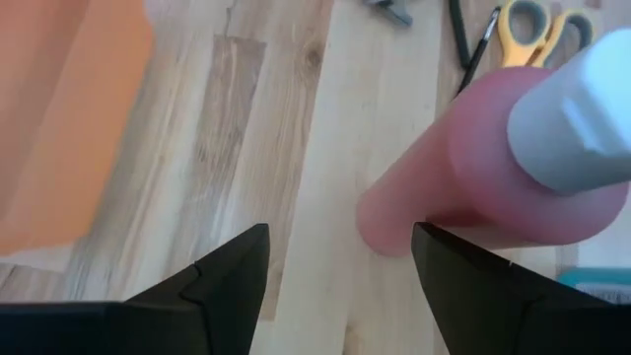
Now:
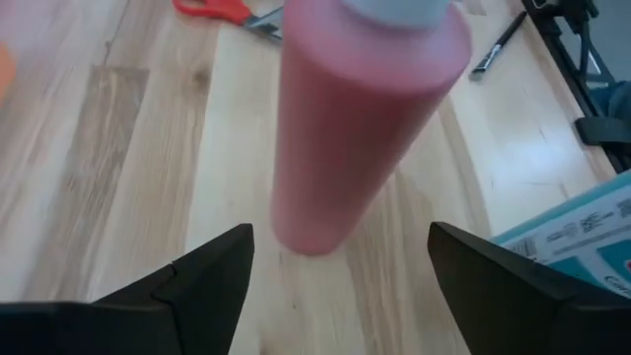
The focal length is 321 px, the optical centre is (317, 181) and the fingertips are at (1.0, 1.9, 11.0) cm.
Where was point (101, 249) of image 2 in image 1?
[225, 219]
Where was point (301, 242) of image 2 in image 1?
[379, 243]
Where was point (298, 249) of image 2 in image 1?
[376, 249]
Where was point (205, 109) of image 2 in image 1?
[315, 94]
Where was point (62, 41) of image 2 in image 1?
[189, 5]
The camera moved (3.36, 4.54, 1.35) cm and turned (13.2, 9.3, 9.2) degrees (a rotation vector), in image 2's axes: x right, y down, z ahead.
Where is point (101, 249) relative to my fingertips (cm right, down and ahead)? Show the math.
In image 1: (225, 219)
Lens distortion: small
With the camera's turn undone = (225, 219) rotated by (-13.2, -9.3, -9.2) degrees = (172, 324)
Parallax in y = 324 - 249 = 75 px
Pixels from centre = 324 - 181 = 143 px
Depth = (focal length · move down - pixels from centre · move ahead) / parallax = (321 · 4.54 - 143 · 1.35) / 75 = (1457.34 - 193.05) / 75 = 1264.29 / 75 = 16.9 cm
Right of the camera ≈ -11.5 cm
Down from the camera ≈ 3.7 cm
From the fingertips = (right, down, depth) - fingertips = (-11.5, 3.7, 16.9) - (1.0, 1.9, 11.0) = (-12.5, 1.8, 5.9) cm
Would the fingertips close on that exact spot? no
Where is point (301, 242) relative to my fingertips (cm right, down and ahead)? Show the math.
In image 1: (379, 243)
Lens distortion: small
With the camera's turn undone = (379, 243) rotated by (-13.2, -9.3, -9.2) degrees = (344, 315)
Parallax in y = 315 - 242 = 73 px
Pixels from centre = 315 - 181 = 134 px
Depth = (focal length · move down - pixels from centre · move ahead) / parallax = (321 · 4.54 - 134 · 1.35) / 73 = (1457.34 - 180.9) / 73 = 1276.44 / 73 = 17.5 cm
Right of the camera = (x - centre x) · depth / focal length = (301 - 317) · 17.5 / 321 = -0.9 cm
Down from the camera = (y - centre y) · depth / focal length = (242 - 181) · 17.5 / 321 = 3.3 cm
From the fingertips = (right, down, depth) - fingertips = (-0.9, 3.3, 17.5) - (1.0, 1.9, 11.0) = (-1.9, 1.4, 6.5) cm
Would the fingertips close on that exact spot? no
